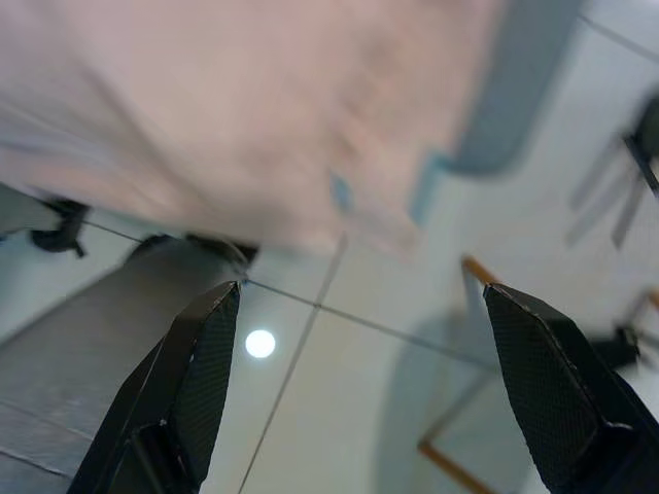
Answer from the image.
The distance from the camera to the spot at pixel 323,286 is 0.64 metres.
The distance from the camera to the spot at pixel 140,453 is 0.06 metres.
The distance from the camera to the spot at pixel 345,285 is 0.65 metres.
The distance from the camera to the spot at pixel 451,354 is 0.68 metres.
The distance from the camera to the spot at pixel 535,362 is 0.08 metres.
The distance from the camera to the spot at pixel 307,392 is 0.67 metres.
